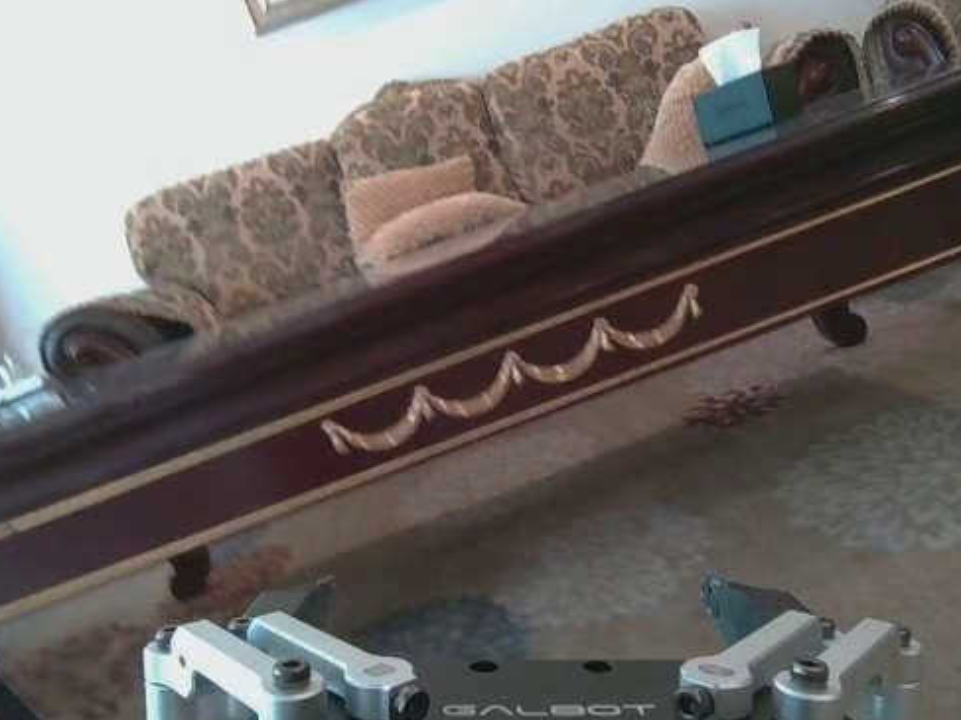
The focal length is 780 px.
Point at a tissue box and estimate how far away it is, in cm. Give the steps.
Pixel: (758, 99)
Endpoints: (698, 122), (798, 86)
Apparent size = √((798 − 698)² + (122 − 86)²) = 106 px
Actual size ≈ 15.5 cm
Depth = focal length × actual size ÷ apparent size = 780 × 15.5 ÷ 106 = 114.1 cm
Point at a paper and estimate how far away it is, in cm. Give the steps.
Pixel: (733, 56)
Endpoints: (705, 66), (757, 47)
Apparent size = √((757 − 705)² + (66 − 47)²) = 55 px
Actual size ≈ 8.5 cm
Depth = focal length × actual size ÷ apparent size = 780 × 8.5 ÷ 55 = 120.5 cm
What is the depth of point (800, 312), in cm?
90.6
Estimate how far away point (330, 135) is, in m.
2.606
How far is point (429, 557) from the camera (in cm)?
140.3
